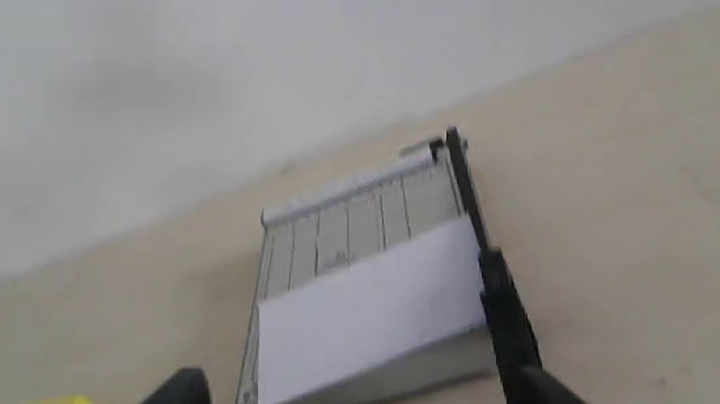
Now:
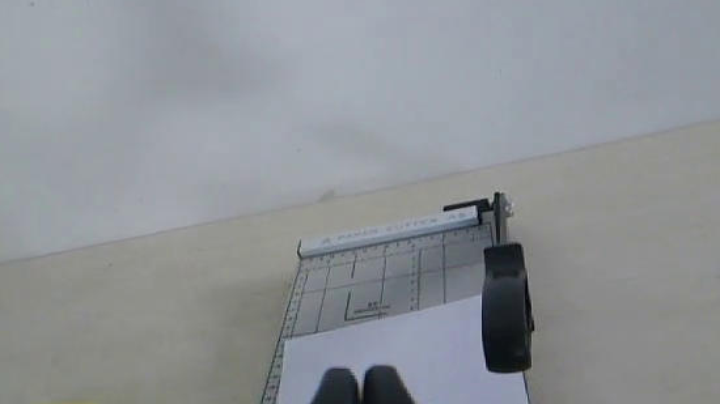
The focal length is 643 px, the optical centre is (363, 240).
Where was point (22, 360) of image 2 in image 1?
[9, 372]
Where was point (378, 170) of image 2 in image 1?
[333, 129]
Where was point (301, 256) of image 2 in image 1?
[266, 225]
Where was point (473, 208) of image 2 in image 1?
[427, 147]
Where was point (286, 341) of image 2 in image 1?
[259, 306]
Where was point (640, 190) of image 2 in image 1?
[589, 103]
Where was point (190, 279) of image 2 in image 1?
[163, 266]
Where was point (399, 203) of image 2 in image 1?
[358, 158]
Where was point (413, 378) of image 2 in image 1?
[384, 315]
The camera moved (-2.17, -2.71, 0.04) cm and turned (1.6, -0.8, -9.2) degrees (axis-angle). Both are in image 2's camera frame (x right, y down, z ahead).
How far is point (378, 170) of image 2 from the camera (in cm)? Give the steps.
In image 1: (333, 129)
Lens distortion: small
Corrected for the turn = (333, 129) rotated by (-1.6, 0.8, 9.2) degrees = (359, 145)
Disparity in y = 145 − 170 = -25 px
Pixels from centre = 145 − 240 = -95 px
Depth = (focal length × move down − pixels from centre × move ahead) ÷ disparity = (643 × (-2.71) − (-95) × 0.04) ÷ (-25) = (-1742.53 − (-3.8)) ÷ (-25) = -1738.73 ÷ (-25) = 69.5 cm
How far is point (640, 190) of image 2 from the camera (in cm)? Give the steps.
In image 1: (589, 103)
Lens distortion: small
Corrected for the turn = (589, 103) rotated by (-1.6, 0.8, 9.2) degrees = (616, 159)
Disparity in y = 159 − 190 = -31 px
Pixels from centre = 159 − 240 = -81 px
Depth = (focal length × move down − pixels from centre × move ahead) ÷ disparity = (643 × (-2.71) − (-81) × 0.04) ÷ (-31) = (-1742.53 − (-3.24)) ÷ (-31) = -1739.29 ÷ (-31) = 56.1 cm
